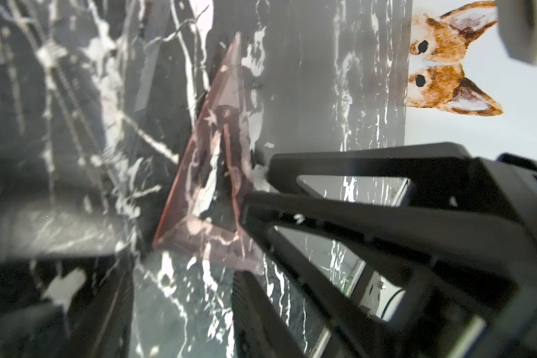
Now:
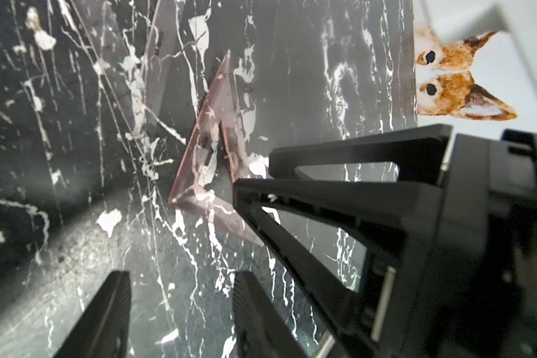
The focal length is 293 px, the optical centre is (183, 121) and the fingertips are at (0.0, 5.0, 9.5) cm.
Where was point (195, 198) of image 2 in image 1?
[188, 233]
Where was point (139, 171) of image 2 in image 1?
[112, 209]
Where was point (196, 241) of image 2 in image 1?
[187, 287]
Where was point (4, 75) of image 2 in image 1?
out of view
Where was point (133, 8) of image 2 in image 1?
out of view
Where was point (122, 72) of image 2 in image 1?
[86, 62]
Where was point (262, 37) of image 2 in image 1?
[275, 17]
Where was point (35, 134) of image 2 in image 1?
out of view
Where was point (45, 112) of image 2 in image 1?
out of view
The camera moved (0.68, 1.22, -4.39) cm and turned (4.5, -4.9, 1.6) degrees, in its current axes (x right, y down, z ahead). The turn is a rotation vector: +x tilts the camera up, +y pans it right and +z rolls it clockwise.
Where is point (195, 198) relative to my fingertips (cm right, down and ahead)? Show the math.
In image 1: (188, 233)
Lens distortion: small
With the camera's turn undone = (188, 233) rotated by (-4.5, 4.9, -1.6) degrees = (217, 260)
Disparity in y = 260 − 198 = 62 px
Pixels from centre = 260 − 121 = 139 px
Depth = (focal length × move down − pixels from centre × move ahead) / disparity = (293 × 1.22 − 139 × (-4.39)) / 62 = (357.46 − (-610.21)) / 62 = 967.67 / 62 = 15.6 cm
Right of the camera ≈ 0.6 cm
Down from the camera ≈ 3.8 cm
Offset = (right, down, depth) − fingertips = (0.6, 3.8, 15.6) − (0.0, 5.0, 9.5) = (0.6, -1.2, 6.1) cm
Is that point where the fingertips would close? no
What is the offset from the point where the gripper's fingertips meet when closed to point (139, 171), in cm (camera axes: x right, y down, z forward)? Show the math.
In image 1: (112, 209)
Lens distortion: small
With the camera's turn undone = (112, 209) rotated by (-4.5, 4.9, -1.6) degrees = (139, 235)
Disparity in y = 235 − 171 = 64 px
Pixels from centre = 235 − 121 = 114 px
Depth = (focal length × move down − pixels from centre × move ahead) / disparity = (293 × 1.22 − 114 × (-4.39)) / 64 = (357.46 − (-500.46)) / 64 = 857.92 / 64 = 13.4 cm
Right of the camera ≈ -2.0 cm
Down from the camera ≈ 2.1 cm
Offset = (right, down, depth) − fingertips = (-2.0, 2.1, 13.4) − (0.0, 5.0, 9.5) = (-2.0, -2.9, 3.9) cm
Is that point where the fingertips would close? no
